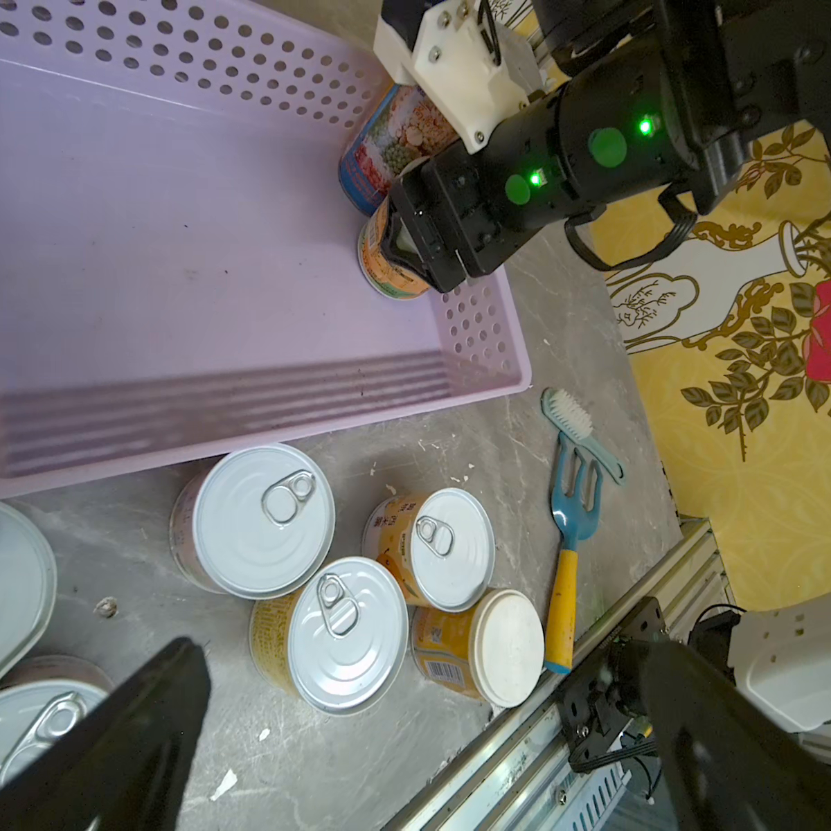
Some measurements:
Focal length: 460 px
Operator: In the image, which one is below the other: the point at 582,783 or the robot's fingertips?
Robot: The point at 582,783 appears below the robot's fingertips in the image.
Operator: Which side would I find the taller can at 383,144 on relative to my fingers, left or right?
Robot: It's left for the taller can at 383,144.
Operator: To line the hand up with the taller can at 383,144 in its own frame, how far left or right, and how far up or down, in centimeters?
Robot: It's 2.7 cm left and 9.3 cm up.
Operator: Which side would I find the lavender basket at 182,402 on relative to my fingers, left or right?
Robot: It's left for the lavender basket at 182,402.
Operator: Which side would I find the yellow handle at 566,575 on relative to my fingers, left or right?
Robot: It's right for the yellow handle at 566,575.
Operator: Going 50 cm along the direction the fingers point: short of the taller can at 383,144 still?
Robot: no
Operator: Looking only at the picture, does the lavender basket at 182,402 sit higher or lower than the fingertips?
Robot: The lavender basket at 182,402 is higher in the picture.
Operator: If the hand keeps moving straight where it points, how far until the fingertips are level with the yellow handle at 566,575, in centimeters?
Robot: About 26.8 cm along the axis.
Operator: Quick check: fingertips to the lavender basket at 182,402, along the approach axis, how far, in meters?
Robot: Still 0.195 m.
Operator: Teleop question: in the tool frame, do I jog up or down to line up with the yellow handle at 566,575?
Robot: The gripper should go down.
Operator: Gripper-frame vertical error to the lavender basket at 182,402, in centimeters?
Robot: It's 4.1 cm down in the gripper's frame.
